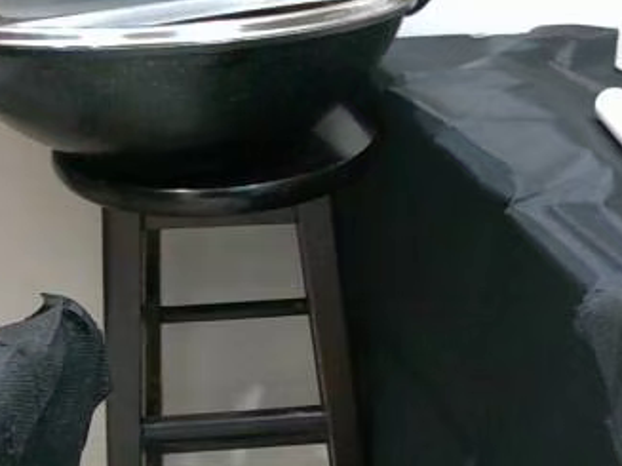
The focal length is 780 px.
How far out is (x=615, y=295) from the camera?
0.322ft

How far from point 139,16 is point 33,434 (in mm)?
490

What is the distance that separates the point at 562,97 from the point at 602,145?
11.4 cm

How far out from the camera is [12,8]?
0.54m

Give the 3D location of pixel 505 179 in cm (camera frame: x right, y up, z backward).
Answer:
(11.1, 3.1, -44.9)

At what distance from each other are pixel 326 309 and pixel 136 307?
16.4 centimetres

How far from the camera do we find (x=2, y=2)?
1.753 feet

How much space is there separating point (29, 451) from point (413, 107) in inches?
21.26

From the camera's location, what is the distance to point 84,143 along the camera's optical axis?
0.55 m

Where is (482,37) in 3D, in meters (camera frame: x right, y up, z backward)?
(0.177, 0.203, -0.809)

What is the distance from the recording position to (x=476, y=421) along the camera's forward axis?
1.536 feet

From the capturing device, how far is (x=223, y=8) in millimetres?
530

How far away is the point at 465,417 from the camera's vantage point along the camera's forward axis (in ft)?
1.59

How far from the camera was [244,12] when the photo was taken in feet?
1.74

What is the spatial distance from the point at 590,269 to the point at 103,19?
14.26 inches

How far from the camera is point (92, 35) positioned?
1.508 ft

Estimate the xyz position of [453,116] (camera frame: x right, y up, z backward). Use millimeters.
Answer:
(102, 83, -559)

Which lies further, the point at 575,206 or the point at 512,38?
the point at 512,38

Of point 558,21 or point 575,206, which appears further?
point 558,21

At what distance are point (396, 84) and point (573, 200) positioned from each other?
0.844 feet
